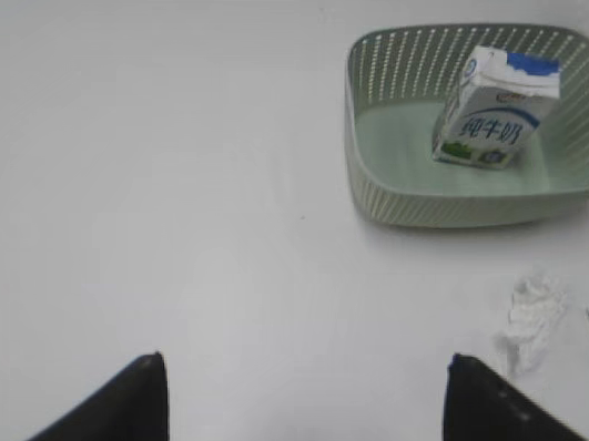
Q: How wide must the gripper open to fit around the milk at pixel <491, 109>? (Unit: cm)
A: approximately 7 centimeters
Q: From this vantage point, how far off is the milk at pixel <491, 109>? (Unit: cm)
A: approximately 42 centimeters
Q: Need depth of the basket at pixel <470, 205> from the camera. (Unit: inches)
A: approximately 16 inches
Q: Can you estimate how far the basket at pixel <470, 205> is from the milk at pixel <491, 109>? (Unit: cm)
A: approximately 8 centimeters
